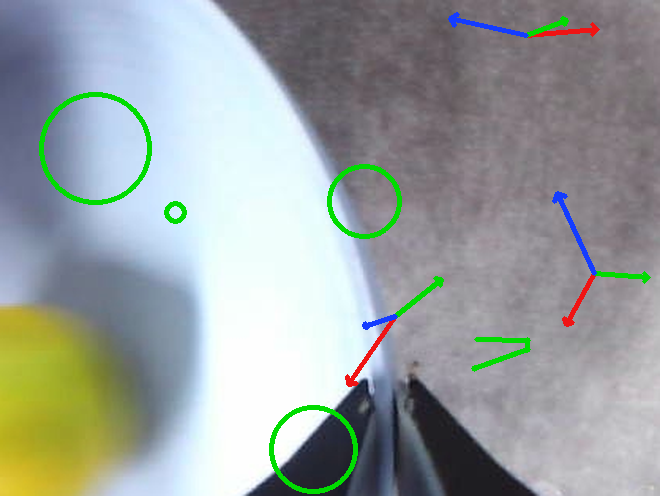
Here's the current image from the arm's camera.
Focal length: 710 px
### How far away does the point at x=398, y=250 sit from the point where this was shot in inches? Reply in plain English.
Estimated at 9.1 in.

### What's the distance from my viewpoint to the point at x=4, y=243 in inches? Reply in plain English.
It's 7.8 in away.

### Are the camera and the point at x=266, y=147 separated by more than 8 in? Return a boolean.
False

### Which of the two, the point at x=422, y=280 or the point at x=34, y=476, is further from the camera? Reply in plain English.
The point at x=422, y=280 is farther.

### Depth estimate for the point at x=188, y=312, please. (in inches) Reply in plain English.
Close to 6.9 in.

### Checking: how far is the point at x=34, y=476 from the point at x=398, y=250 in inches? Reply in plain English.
Just about 4.8 in.

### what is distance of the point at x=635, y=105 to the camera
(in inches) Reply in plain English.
The depth is 7.5 in.

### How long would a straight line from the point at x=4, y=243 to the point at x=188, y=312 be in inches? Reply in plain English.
Roughly 2.3 in.

